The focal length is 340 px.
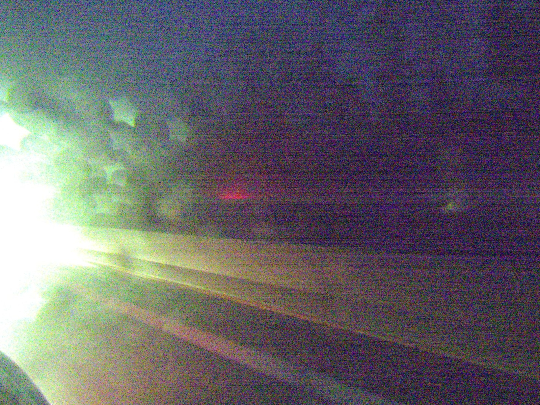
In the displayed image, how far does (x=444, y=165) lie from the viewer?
73.1 feet

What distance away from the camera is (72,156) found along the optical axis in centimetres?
205

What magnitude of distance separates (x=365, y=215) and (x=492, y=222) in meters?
1.76

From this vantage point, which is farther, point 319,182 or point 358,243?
point 319,182

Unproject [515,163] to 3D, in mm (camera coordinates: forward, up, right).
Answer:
(27722, 3188, 20551)

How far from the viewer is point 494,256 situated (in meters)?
3.20

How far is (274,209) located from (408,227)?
2.87m

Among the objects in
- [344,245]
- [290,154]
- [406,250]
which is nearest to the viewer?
[406,250]

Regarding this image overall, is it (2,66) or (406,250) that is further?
(406,250)

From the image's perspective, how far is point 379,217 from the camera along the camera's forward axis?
5.16 meters

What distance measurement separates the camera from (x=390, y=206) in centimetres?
547

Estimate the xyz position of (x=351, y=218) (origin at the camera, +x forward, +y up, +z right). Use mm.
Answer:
(5519, -256, 1355)

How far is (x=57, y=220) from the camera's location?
12.3 meters

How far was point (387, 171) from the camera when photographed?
110 feet

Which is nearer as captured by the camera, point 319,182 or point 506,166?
point 506,166

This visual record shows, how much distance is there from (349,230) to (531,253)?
2.31 m

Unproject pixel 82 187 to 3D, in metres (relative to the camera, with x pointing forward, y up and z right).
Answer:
(75.57, 3.33, -41.54)

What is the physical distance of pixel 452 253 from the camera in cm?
348

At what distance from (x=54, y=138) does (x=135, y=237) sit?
6.50 m

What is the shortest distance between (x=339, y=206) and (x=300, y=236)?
132 centimetres

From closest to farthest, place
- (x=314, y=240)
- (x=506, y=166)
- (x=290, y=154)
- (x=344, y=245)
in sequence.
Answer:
(x=344, y=245), (x=314, y=240), (x=506, y=166), (x=290, y=154)

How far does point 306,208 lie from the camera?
21.2ft

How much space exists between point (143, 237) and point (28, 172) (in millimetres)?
3415
